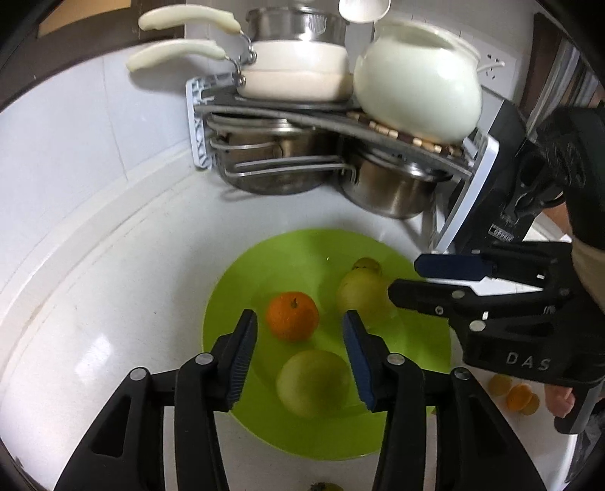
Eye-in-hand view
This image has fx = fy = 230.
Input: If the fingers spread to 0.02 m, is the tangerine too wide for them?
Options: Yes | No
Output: Yes
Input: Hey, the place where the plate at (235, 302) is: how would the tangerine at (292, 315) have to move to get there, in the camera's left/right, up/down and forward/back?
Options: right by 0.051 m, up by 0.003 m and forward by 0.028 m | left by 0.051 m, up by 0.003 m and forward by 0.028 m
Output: left by 0.051 m, up by 0.003 m and forward by 0.028 m
